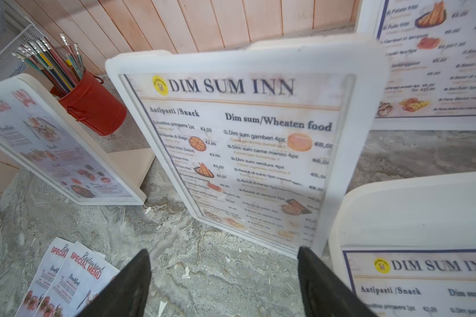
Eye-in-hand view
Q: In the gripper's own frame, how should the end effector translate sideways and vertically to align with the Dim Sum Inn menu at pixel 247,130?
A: right by 13 millimetres, then up by 44 millimetres
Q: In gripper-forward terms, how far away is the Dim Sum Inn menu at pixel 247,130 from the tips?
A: 54 millimetres
